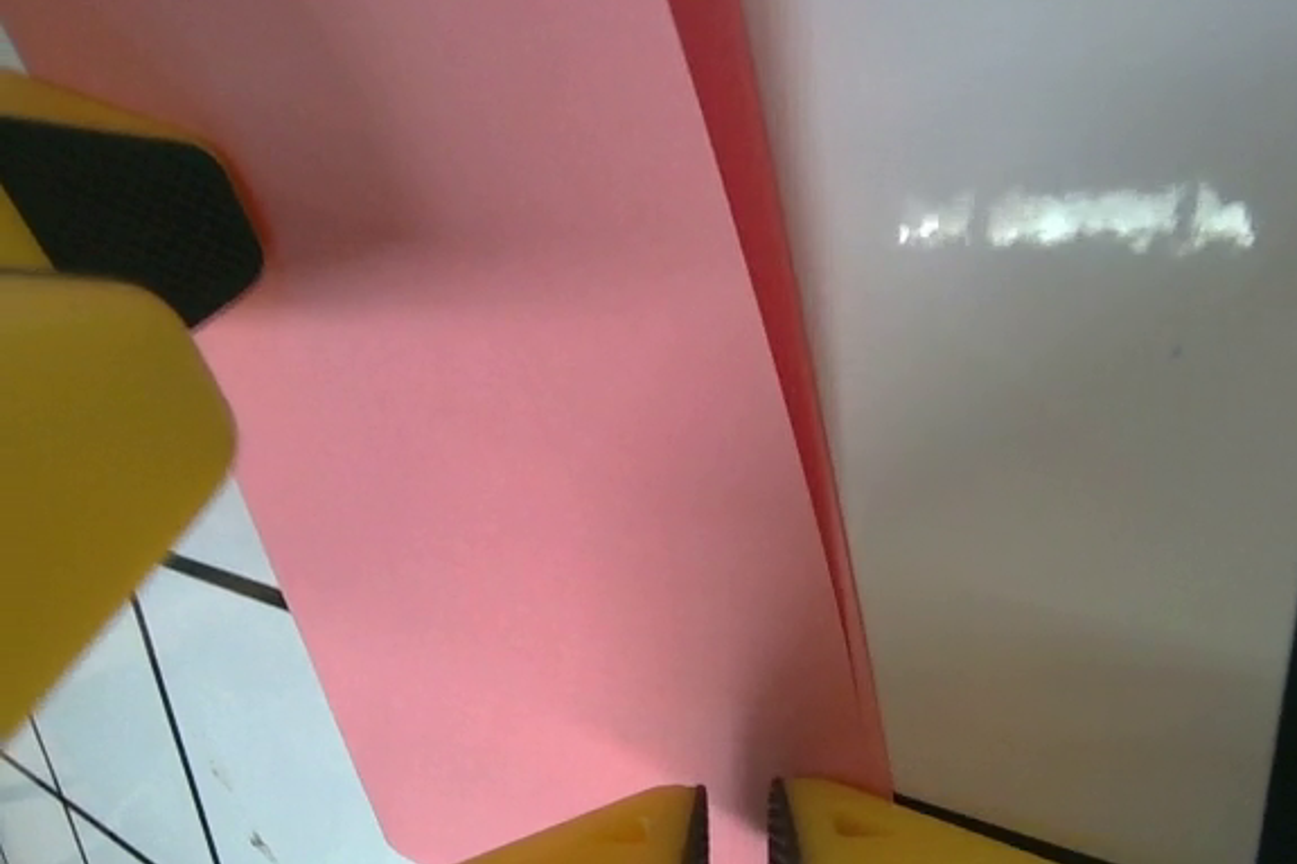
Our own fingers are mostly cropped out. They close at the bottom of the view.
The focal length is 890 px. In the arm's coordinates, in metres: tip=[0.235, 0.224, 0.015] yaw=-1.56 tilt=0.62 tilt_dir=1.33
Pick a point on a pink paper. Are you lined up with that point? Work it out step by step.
Pink paper: at (524, 472)
Where the gripper would land if lowered straight down: (761, 807)
Offset right in the image ≈ -0.027 m
Offset up in the image ≈ 0.035 m
Image right, in the arm's axes = (cos(yaw), sin(yaw)) = (cos(-1.56), sin(-1.56)) = (0.011, -1.000)
Image up, in the arm's axes = (-sin(yaw), cos(yaw)) = (1.000, 0.011)
Move = offset right × image right + offset up × image up = -0.027 × (0.011, -1.000) + 0.035 × (1.000, 0.011) = (0.035, 0.027) m
Target = tip + move = (0.235, 0.224) + (0.035, 0.027) = (0.270, 0.251) m
Length of the move = √(0.035² + 0.027²) = 0.044 m
Lined up (within 0.02 m)? 0.044 ≥ 0.02, so no
